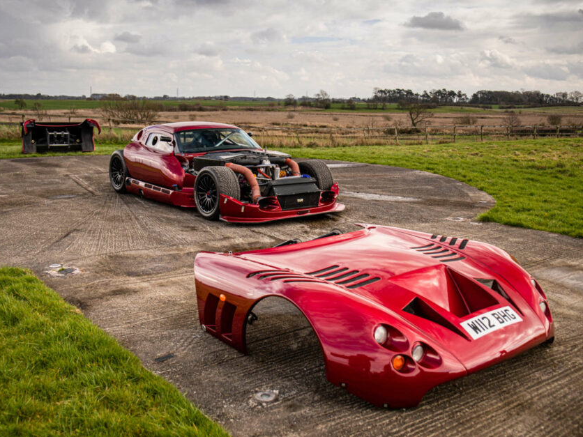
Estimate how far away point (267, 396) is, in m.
2.861
